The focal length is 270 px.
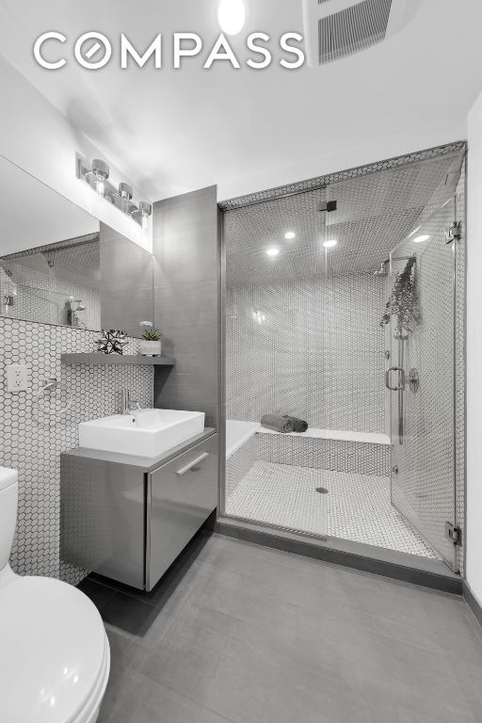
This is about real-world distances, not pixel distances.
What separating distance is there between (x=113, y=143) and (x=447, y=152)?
6.40 feet

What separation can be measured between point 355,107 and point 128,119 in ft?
4.05

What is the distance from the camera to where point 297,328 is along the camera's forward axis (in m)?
2.07

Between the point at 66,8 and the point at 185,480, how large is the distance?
2.11 metres

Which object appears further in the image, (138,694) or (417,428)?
(417,428)

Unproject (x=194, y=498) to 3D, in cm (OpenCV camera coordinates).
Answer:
(-27, 80, 159)

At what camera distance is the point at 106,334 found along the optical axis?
167cm

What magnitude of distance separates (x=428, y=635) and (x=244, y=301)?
82.6 inches

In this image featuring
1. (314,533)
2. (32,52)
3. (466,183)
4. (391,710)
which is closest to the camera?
(391,710)

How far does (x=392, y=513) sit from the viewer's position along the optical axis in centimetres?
206

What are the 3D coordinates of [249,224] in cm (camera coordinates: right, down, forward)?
(7, -105, 209)

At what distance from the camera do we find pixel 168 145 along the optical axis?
1680 mm

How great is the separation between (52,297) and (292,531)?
6.60 feet

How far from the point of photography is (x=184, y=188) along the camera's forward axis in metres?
2.06

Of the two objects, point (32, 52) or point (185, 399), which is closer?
point (32, 52)

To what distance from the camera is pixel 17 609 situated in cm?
80

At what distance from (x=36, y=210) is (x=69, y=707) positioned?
175cm

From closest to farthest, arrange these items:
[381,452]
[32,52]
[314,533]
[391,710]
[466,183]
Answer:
[391,710]
[32,52]
[466,183]
[314,533]
[381,452]

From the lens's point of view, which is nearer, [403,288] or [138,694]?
[138,694]

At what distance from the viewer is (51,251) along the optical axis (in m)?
1.37

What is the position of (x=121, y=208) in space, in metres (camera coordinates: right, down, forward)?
(-0.81, -1.05, 1.86)

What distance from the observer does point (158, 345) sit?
2018 mm

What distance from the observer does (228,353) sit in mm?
2076
